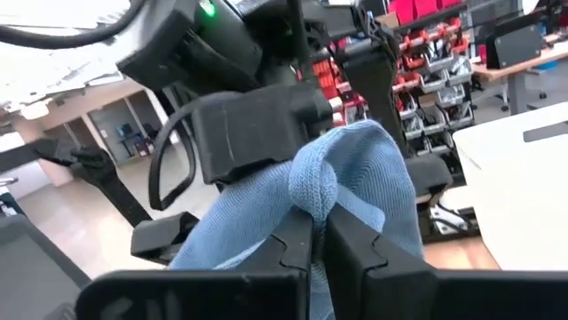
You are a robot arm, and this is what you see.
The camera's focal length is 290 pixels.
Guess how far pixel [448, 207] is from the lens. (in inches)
24.9 inches.

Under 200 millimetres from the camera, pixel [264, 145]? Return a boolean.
True

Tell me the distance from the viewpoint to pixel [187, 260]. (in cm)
12.4 centimetres.

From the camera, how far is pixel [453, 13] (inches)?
69.6 inches.

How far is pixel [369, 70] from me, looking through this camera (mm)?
444 millimetres.

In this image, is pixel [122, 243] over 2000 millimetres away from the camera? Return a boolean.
True

